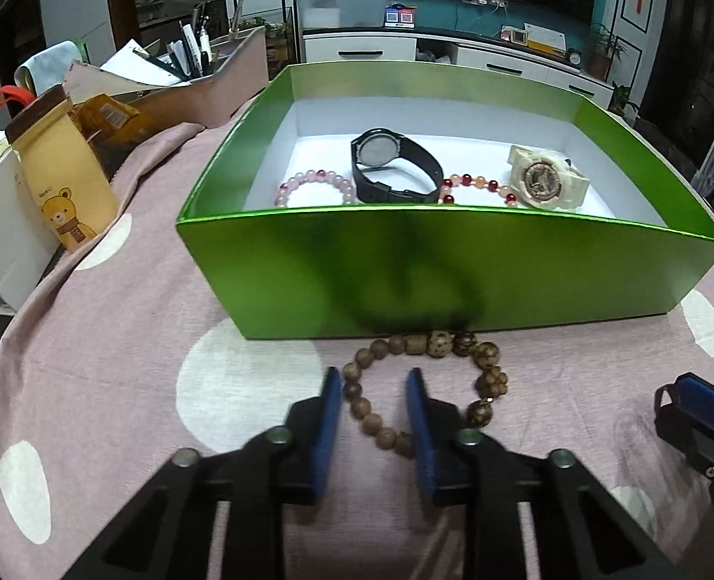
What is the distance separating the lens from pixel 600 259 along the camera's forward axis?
0.315ft

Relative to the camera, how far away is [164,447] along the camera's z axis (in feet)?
0.358

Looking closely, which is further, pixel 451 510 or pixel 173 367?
pixel 173 367

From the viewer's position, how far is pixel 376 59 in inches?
54.33

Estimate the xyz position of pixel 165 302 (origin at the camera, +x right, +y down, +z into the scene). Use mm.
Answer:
(-111, 7, 157)

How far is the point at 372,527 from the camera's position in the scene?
9.3cm

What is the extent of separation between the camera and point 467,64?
1371 mm

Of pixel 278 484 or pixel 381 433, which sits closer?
pixel 278 484

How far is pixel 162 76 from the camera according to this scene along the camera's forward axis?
23.2 cm

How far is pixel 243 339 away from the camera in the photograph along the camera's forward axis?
0.468ft

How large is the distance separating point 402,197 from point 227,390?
0.450 feet

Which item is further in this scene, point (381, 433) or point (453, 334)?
point (453, 334)

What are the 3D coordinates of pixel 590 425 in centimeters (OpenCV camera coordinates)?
(10.9, 6.4, 10.7)

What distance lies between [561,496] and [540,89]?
304mm

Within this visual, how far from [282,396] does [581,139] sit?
32.8 cm

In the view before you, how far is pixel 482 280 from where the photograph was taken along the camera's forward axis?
0.351 ft

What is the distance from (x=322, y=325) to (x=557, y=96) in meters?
0.291

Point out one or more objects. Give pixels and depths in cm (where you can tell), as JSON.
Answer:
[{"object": "green box", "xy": [424, 260], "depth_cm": 9.9}, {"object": "wooden bracelet", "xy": [424, 383]}]
